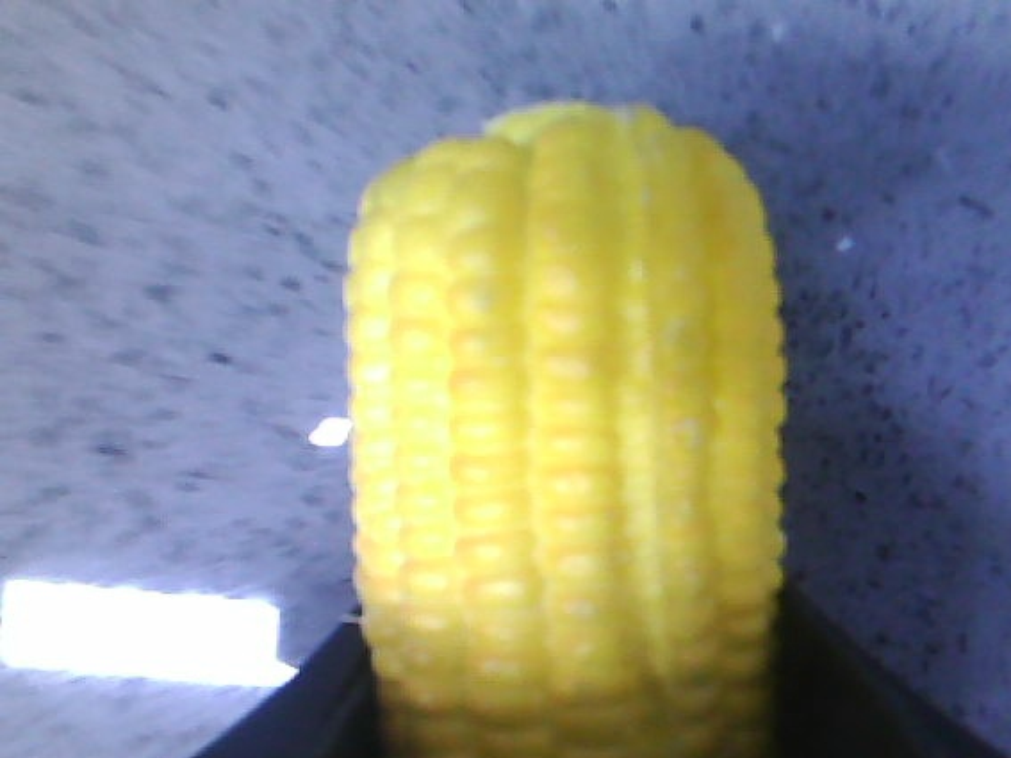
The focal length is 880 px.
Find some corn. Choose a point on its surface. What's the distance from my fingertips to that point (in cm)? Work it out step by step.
Where the fingertips would meet: at (587, 648), depth ≈ 11.7 cm
Corn: at (567, 364), depth ≈ 8.1 cm
Forward = object depth - fingertip depth = 8.1 - 11.7 = -3.6 cm
Right of the fingertips ≈ -0.3 cm
Down from the fingertips ≈ -3.6 cm
Distance = sqrt(forward^2 + right^2 + down^2) = sqrt((-3.6)^2 + (-0.3)^2 + (-3.6)^2) = 5.1 cm
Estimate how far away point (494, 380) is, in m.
0.08
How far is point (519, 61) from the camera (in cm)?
14.9
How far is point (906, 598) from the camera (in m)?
0.15
